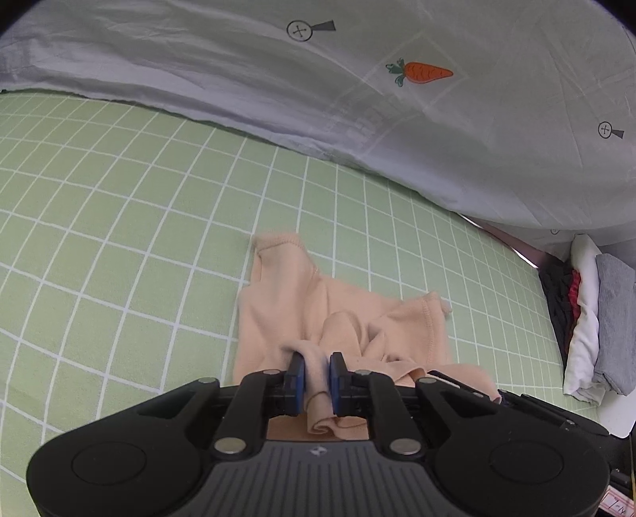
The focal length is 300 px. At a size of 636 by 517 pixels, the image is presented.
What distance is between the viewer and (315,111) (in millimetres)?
313

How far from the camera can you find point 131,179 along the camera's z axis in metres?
0.214

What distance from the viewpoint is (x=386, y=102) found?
0.291 meters

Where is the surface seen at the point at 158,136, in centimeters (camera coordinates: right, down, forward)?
(-16.6, -16.1, 24.8)

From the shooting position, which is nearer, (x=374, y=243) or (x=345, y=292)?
(x=345, y=292)

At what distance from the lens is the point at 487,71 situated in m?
0.221

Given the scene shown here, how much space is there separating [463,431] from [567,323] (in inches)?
23.32

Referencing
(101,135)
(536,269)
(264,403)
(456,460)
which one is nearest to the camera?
(456,460)

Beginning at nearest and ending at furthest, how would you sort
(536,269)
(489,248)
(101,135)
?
1. (101,135)
2. (489,248)
3. (536,269)

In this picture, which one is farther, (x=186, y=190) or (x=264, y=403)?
(x=186, y=190)

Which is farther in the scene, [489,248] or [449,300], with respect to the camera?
[489,248]

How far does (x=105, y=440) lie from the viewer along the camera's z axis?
5.1cm

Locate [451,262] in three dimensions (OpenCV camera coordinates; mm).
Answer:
(174, -36, 357)

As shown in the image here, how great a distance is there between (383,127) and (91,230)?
334 mm

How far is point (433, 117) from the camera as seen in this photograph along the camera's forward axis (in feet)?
0.975

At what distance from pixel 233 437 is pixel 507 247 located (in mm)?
582

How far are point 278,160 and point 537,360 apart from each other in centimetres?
47.3

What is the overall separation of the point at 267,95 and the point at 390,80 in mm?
144

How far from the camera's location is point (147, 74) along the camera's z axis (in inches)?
9.54

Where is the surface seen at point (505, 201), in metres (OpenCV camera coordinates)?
(0.290, -0.136, 0.378)

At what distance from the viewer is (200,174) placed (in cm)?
24.9

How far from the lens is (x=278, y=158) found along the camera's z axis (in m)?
0.304

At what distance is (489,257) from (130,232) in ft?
1.585
